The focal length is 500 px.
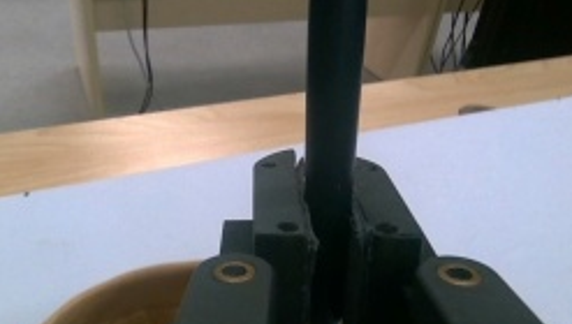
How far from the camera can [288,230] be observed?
0.082m

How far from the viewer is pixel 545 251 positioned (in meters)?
0.260

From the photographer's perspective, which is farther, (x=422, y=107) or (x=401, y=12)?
(x=401, y=12)

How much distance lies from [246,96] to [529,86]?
1.436m

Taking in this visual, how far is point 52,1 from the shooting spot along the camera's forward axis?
103.69 inches

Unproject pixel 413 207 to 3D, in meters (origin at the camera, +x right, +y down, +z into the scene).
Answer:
(0.070, 0.025, 0.280)

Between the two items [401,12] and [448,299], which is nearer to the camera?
[448,299]

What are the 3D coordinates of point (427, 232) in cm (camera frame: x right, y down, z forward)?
(7.3, 3.7, 26.3)

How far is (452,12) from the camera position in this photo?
69.97 inches

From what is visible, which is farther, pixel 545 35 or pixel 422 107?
pixel 545 35

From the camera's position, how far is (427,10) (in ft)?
5.842

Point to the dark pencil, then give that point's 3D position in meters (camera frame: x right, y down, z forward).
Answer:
(336, 89), at (0.008, -0.012, 0.084)

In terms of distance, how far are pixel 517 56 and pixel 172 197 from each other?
1.362 metres

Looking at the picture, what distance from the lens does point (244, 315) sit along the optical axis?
64 millimetres

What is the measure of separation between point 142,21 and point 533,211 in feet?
4.287

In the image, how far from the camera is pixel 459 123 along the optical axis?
0.368 m

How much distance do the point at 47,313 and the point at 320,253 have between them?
0.494 feet

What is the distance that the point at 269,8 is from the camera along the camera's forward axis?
5.156ft
